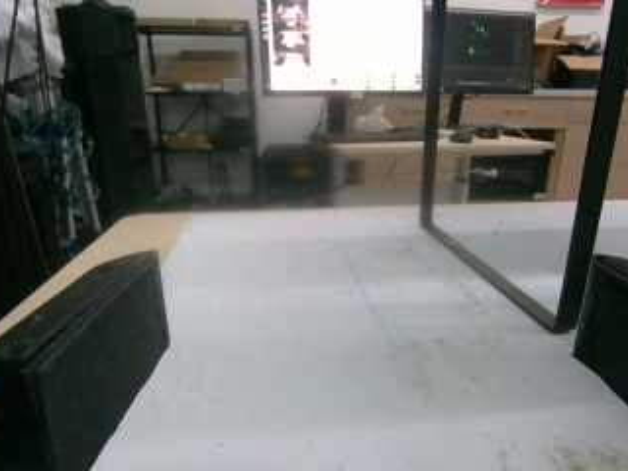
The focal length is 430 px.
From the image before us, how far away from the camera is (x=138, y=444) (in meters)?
0.151

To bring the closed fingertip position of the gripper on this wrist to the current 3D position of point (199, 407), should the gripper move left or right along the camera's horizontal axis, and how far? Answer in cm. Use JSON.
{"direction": "left", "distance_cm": 5.8}

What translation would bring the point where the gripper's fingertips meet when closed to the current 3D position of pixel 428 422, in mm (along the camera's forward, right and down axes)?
(43, 30, 62)

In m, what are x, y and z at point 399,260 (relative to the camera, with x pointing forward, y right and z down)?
(0.312, 0.063, 0.018)

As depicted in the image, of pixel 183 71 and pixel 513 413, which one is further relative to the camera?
pixel 183 71

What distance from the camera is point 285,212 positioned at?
0.443 metres

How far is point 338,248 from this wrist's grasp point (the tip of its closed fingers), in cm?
22.5

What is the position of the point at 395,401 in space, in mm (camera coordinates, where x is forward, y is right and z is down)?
(168, 32, 66)

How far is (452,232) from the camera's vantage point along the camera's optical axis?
37.2 centimetres

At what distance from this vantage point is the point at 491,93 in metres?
1.709

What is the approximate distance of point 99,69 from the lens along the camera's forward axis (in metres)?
1.987

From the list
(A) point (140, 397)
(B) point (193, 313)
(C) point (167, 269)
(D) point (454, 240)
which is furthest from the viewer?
(D) point (454, 240)

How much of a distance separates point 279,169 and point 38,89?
1353 millimetres

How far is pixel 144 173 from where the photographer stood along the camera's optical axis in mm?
2237

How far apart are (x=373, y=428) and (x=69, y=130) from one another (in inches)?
83.77

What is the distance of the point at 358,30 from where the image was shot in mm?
1499

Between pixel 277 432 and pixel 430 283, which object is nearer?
pixel 277 432

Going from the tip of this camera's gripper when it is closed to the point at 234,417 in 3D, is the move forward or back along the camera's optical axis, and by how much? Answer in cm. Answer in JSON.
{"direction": "forward", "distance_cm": 4.9}

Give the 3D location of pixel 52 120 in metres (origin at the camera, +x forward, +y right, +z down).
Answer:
(1.838, -1.115, -0.490)

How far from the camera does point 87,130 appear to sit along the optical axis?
6.789ft

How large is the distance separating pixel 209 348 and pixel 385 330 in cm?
8.8

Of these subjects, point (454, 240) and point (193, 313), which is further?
point (454, 240)

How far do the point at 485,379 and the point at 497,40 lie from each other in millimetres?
1833

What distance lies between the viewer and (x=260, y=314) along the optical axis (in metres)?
0.237

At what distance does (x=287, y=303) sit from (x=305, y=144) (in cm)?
280.3

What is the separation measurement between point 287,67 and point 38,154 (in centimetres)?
104.0

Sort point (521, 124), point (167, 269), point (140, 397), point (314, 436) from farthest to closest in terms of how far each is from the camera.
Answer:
point (521, 124) → point (167, 269) → point (140, 397) → point (314, 436)
